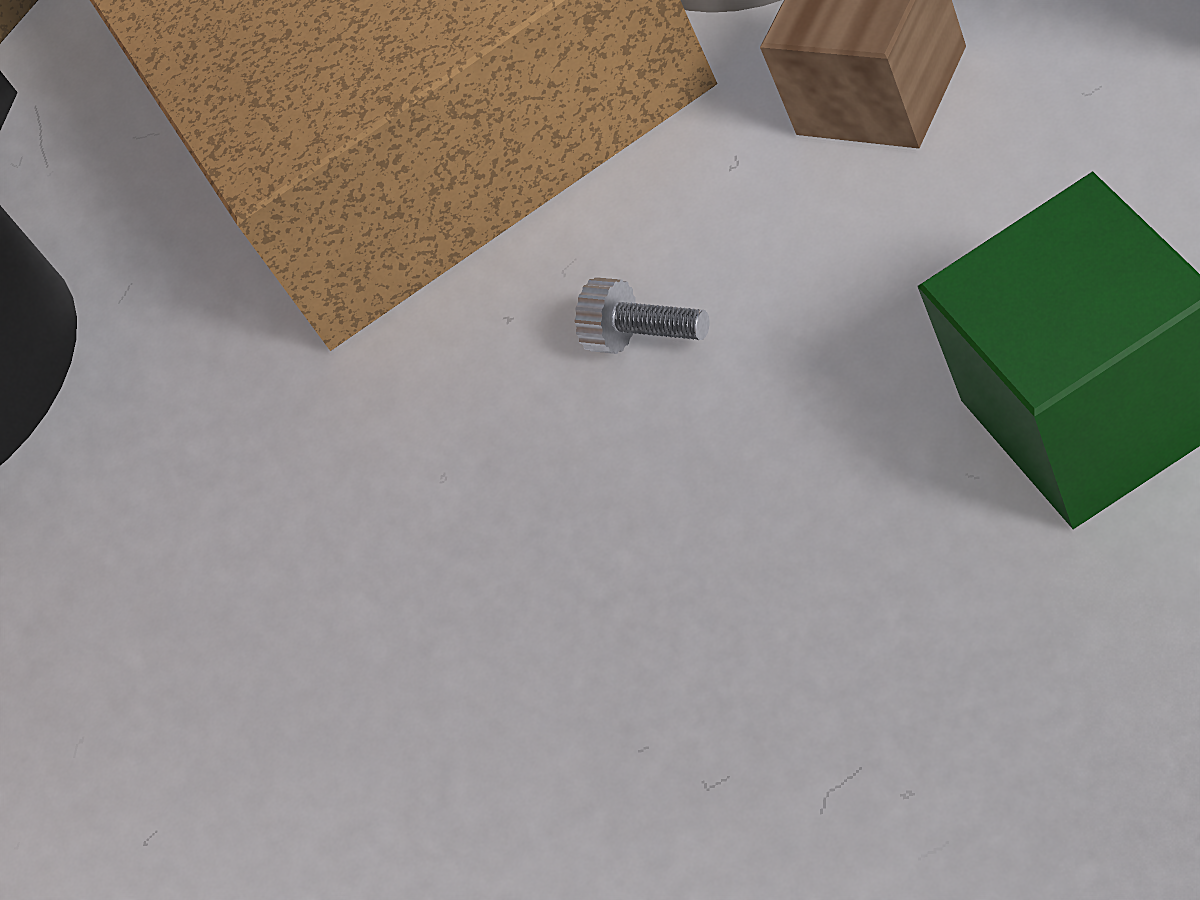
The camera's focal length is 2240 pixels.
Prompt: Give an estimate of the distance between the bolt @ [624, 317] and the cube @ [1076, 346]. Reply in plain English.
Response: About 10.2 cm apart.

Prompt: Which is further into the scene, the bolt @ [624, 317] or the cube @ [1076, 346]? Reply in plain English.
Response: The bolt, by depth.

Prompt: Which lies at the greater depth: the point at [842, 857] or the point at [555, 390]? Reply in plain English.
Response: The point at [555, 390], I'd say.

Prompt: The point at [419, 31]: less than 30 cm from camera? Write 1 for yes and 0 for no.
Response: 0

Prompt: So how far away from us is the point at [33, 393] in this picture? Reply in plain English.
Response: 47.9 cm from the camera.

